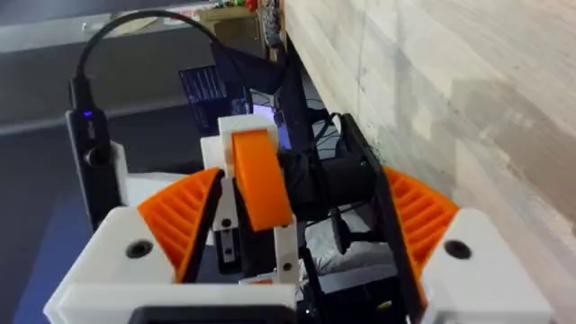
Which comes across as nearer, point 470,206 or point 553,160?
point 553,160

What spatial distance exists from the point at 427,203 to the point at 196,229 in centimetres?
10.2

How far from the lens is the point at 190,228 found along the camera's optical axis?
5.02 inches

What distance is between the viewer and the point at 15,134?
9.028 feet

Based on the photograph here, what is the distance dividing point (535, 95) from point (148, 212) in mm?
207

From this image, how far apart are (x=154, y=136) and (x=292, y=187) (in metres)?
2.733

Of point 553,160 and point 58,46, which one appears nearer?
point 553,160

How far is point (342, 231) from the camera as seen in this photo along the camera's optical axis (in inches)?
60.80

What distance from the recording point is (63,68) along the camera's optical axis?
2.607m

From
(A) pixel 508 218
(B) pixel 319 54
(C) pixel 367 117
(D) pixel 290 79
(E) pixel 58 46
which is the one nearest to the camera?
(A) pixel 508 218

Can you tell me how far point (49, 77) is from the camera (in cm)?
261.7

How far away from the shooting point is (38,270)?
214.0 centimetres

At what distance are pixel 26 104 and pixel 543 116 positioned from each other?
11.280 feet

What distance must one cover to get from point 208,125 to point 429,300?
201.1 centimetres

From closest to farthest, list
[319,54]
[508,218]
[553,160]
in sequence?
[553,160]
[508,218]
[319,54]

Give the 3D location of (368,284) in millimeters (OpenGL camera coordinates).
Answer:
(317, -528, -1361)

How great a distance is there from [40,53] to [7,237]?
1364 millimetres

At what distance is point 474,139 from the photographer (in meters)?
0.237

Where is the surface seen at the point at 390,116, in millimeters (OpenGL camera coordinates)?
(107, 44, -359)

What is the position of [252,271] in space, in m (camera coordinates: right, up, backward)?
(-0.032, -0.094, -0.270)

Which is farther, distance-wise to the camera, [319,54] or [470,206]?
[319,54]

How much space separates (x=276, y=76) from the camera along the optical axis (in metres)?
0.901

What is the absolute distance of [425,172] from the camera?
0.312 metres
